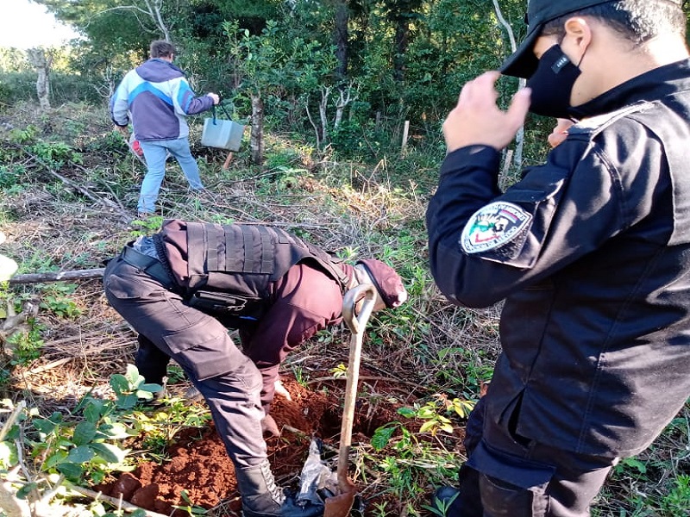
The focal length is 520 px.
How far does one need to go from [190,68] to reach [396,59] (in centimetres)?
489

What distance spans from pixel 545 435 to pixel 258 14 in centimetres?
1229

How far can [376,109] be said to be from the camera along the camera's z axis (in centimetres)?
1173

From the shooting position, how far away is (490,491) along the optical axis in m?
1.45

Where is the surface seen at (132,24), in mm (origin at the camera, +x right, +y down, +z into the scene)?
(-5792, -6379, 14297)

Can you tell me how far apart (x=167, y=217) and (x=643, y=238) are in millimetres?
4898

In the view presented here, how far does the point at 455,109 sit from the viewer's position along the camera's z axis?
1173 mm

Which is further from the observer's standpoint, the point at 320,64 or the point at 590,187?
the point at 320,64

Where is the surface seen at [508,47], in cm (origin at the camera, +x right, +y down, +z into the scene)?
(300, -388, 965)

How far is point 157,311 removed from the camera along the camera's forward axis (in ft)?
6.68

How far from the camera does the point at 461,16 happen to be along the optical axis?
385 inches

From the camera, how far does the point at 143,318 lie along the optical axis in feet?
6.75

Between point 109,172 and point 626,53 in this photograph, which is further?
point 109,172

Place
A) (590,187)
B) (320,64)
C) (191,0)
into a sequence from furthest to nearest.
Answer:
(191,0), (320,64), (590,187)

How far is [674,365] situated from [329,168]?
6316 mm

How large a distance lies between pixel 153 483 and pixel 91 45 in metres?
16.2

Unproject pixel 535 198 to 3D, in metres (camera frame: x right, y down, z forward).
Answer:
(0.36, -0.11, 0.99)

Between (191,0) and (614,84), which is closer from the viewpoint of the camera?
(614,84)

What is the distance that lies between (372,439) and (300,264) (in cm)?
98

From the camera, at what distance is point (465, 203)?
1.10 m

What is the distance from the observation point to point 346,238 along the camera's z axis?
4.77 meters

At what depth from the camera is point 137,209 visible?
18.3ft

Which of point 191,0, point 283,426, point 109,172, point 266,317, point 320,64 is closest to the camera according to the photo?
point 266,317
